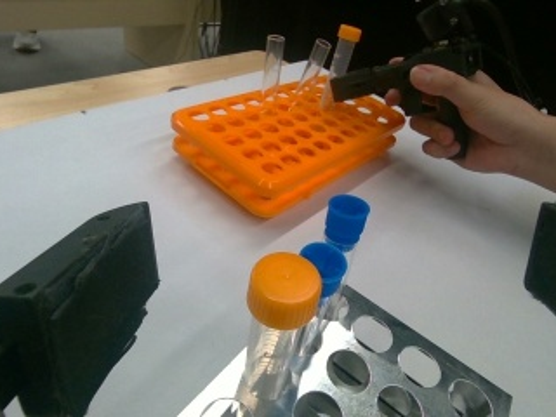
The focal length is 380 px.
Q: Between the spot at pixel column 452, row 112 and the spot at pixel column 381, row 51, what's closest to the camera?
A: the spot at pixel column 452, row 112
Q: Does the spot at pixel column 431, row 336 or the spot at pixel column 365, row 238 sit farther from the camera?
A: the spot at pixel column 365, row 238
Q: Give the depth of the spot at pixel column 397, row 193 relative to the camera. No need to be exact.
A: 39 centimetres
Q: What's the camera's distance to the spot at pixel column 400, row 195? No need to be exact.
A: 39 centimetres
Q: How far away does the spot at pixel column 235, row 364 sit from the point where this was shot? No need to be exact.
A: 15 centimetres
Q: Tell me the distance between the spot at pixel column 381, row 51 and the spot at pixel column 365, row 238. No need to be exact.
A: 101 centimetres
